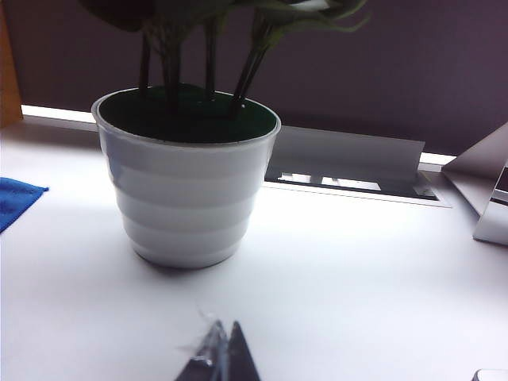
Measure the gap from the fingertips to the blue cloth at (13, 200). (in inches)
16.2 in.
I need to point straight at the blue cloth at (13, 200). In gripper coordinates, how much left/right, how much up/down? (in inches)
10.6 in to the left, 5.0 in down.
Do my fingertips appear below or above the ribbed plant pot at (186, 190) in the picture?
Below.
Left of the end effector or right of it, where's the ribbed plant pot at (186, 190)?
Left.
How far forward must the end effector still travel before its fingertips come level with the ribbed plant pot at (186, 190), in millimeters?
184 mm.
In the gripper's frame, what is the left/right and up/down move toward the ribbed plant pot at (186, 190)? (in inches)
2.0 in to the left, 2.3 in down.
